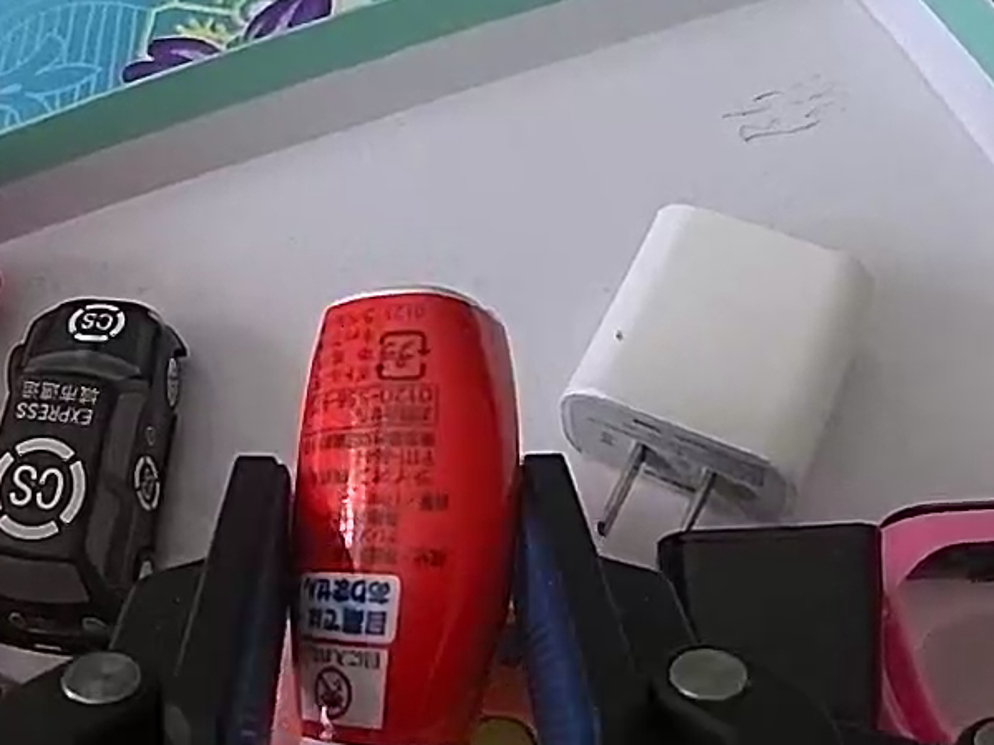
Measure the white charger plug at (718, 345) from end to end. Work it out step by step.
Physical size ≈ 4.8 cm
Opposite edges: (665, 494), (762, 225)
Size in the image = √((762 − 665)² + (494 − 225)²) = 286 px
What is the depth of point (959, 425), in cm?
16.1
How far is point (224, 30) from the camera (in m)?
0.27
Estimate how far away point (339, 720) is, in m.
0.10
